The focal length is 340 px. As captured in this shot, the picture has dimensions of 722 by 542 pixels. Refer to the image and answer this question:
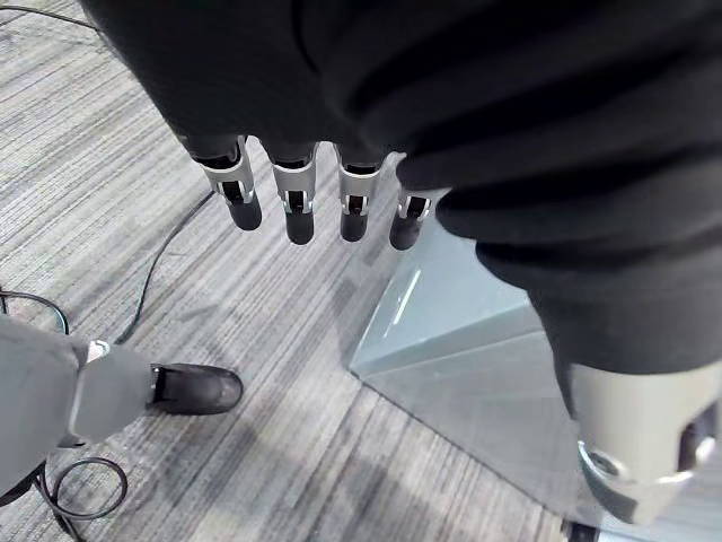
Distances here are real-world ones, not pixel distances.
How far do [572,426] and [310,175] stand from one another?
345 millimetres

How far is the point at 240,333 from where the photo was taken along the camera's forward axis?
0.555 m

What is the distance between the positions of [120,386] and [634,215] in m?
0.391

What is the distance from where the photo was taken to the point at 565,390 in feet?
0.327

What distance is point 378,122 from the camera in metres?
0.053

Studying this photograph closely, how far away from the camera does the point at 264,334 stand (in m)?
0.566

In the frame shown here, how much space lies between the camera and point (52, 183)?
55.0cm

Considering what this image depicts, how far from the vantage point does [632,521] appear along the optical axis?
12.9 cm

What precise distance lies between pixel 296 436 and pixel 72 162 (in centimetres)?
58.3

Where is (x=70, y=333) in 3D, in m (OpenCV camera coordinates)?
(-0.421, 0.070, 0.485)

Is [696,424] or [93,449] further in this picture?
[93,449]

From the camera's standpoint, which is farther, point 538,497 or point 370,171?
point 538,497

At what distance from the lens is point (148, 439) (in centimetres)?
47.2

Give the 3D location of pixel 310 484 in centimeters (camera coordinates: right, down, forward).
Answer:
(-8.8, 30.4, 52.0)

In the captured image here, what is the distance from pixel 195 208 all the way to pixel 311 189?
0.530 meters

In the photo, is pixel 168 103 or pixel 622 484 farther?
pixel 622 484

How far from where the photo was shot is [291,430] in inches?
21.02

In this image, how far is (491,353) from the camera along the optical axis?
0.303 metres

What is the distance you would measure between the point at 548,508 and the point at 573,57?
0.830 meters

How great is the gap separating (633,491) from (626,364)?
2.77 inches

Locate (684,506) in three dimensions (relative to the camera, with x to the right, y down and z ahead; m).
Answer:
(0.339, 0.238, 0.362)

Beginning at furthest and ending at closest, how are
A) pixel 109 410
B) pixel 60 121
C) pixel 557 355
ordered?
pixel 60 121, pixel 109 410, pixel 557 355

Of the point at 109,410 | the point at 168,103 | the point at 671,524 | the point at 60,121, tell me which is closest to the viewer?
the point at 168,103
